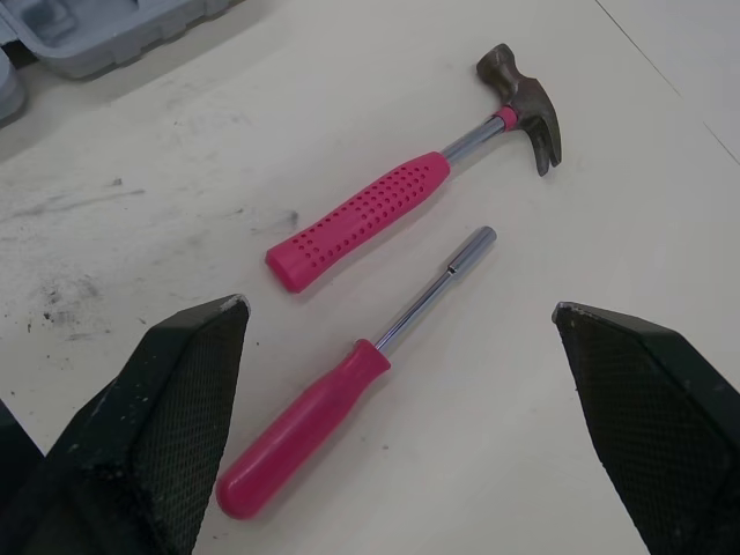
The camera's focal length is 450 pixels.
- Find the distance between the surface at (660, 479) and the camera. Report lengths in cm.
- Looks like 6.8 cm.
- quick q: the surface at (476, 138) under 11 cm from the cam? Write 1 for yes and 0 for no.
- 0
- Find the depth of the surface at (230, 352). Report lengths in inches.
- Close to 3.5 in.
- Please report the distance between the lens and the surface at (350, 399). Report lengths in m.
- About 0.189 m.
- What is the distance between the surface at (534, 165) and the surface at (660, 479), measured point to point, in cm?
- Roughly 21.1 cm.
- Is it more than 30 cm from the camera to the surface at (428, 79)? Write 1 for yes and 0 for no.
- 0
